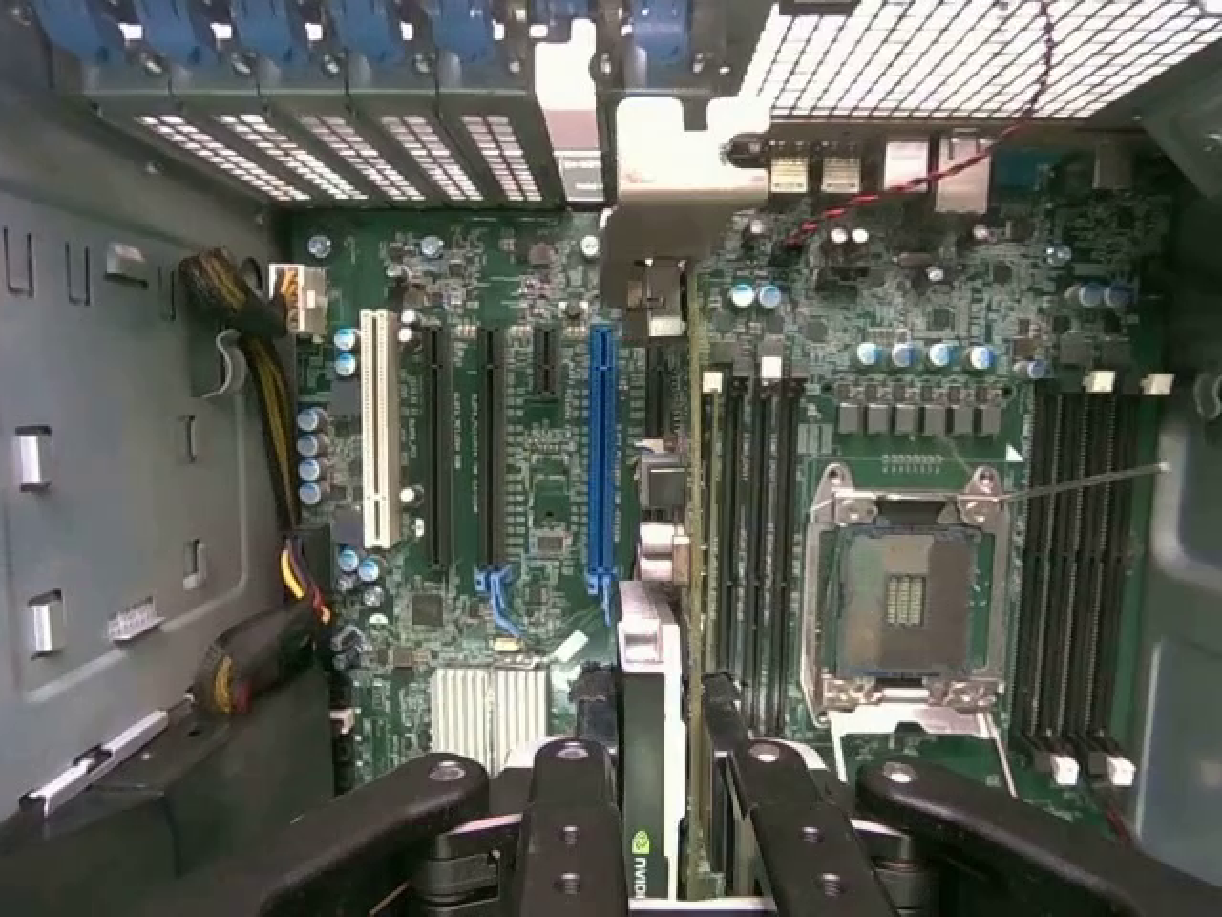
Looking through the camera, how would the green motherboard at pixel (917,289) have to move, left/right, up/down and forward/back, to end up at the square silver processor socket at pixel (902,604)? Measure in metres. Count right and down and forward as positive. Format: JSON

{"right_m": -0.002, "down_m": 0.117, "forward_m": 0.010}

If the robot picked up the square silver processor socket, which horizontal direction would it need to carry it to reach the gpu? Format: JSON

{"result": "left"}

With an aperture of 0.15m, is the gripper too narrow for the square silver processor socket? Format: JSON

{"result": false}

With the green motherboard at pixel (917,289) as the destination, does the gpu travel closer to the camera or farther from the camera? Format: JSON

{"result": "farther"}

